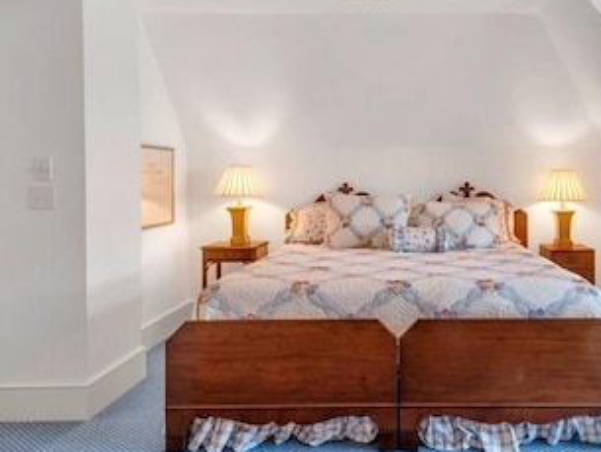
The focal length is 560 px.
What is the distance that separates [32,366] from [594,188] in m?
4.19

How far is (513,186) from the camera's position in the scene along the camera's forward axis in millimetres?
4617

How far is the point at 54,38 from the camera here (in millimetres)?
3145

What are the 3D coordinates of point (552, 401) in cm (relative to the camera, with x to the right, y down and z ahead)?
(118, 82, 251)

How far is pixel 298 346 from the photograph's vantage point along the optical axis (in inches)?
107

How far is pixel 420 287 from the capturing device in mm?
2816

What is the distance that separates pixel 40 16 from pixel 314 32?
1.78 metres

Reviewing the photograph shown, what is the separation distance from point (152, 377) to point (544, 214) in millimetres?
3250

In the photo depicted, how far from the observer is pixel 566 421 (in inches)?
101

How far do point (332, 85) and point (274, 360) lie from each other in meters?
2.48

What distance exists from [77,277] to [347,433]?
5.30ft

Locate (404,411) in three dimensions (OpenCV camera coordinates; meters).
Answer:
(0.50, 0.85, 2.63)

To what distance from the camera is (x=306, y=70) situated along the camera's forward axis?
4404 mm

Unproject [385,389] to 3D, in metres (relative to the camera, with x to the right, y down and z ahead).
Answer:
(0.41, 0.75, 2.65)

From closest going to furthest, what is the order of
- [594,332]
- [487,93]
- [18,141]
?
[594,332] < [18,141] < [487,93]

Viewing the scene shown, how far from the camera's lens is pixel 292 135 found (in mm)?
4872

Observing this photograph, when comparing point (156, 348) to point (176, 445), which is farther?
point (156, 348)

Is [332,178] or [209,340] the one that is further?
[332,178]

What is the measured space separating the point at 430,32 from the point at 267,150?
175cm

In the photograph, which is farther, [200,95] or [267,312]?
[200,95]

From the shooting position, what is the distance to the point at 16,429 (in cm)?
327

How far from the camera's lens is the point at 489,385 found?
256 cm

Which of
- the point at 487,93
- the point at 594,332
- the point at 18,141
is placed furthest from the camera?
the point at 487,93
